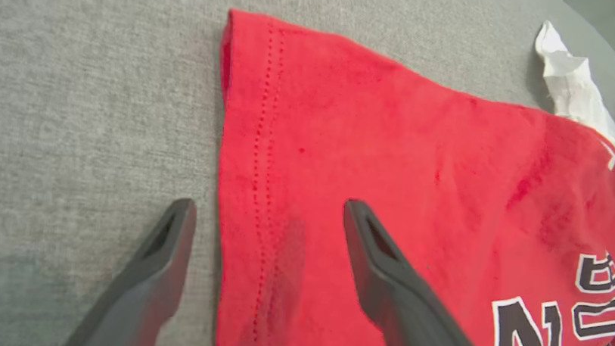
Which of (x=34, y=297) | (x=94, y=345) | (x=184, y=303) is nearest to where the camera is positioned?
(x=94, y=345)

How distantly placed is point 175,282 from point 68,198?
3.6cm

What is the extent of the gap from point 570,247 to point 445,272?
4.00 inches

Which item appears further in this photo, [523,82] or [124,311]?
[523,82]

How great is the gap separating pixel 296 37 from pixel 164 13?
0.04 meters

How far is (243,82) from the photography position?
11.3 cm

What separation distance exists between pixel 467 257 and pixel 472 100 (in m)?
0.08

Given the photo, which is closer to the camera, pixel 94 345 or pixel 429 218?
pixel 94 345

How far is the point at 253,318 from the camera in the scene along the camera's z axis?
108 millimetres

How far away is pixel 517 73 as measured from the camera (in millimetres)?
258

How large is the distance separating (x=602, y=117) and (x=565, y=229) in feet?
0.40

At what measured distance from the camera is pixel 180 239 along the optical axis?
3.31 inches

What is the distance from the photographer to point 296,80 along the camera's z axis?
0.414 feet

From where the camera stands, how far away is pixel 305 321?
0.12 m

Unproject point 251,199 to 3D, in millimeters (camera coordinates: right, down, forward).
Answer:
(-17, 8, 113)

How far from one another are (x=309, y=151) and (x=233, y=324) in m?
0.06

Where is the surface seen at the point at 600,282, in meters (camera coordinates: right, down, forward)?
(0.179, 0.068, 0.241)

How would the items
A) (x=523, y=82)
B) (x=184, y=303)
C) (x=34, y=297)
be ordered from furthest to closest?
(x=523, y=82)
(x=184, y=303)
(x=34, y=297)

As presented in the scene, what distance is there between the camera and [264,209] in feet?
0.38

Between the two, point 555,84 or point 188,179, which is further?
point 555,84

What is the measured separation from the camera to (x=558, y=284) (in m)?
0.22

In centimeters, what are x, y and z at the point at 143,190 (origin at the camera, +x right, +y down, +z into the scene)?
(-4.5, 0.5, 9.7)

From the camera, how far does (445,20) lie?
217 mm
